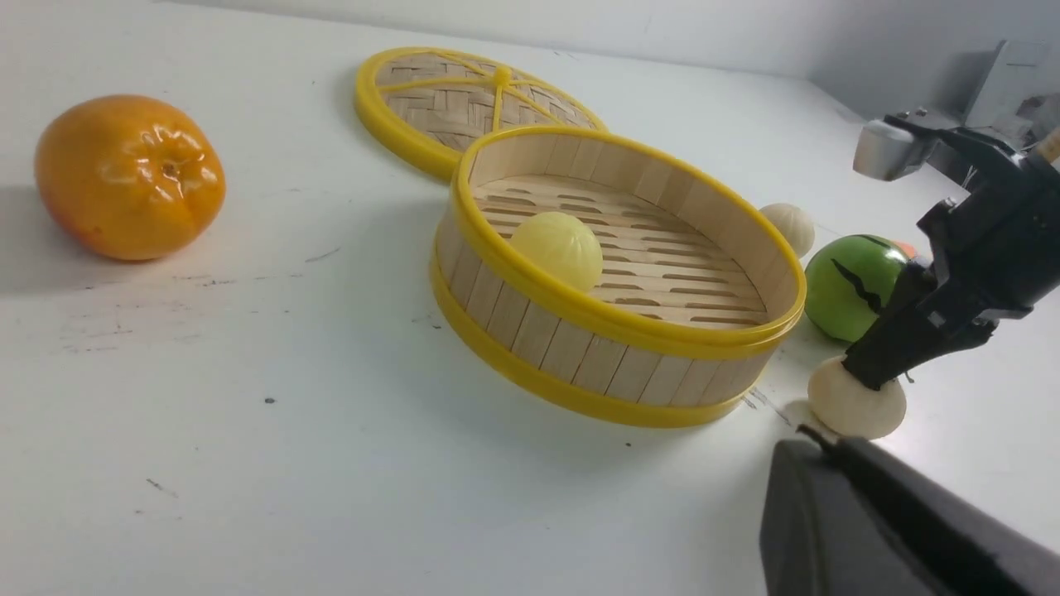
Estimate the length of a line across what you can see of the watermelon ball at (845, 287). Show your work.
Actual size: about 7.2 cm
Edge pixels: (824, 332), (870, 235)
Apparent size = sqrt((870 - 824)^2 + (332 - 235)^2) = 107 px
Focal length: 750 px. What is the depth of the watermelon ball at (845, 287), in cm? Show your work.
Distance from the camera = focal length * actual size / apparent size = 750 * 7.2 / 107 = 50.5 cm
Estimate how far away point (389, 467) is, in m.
0.328
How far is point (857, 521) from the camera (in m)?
0.092
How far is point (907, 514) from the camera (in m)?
0.094
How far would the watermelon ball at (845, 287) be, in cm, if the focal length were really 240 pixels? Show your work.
Distance from the camera = focal length * actual size / apparent size = 240 * 7.2 / 107 = 16.1 cm
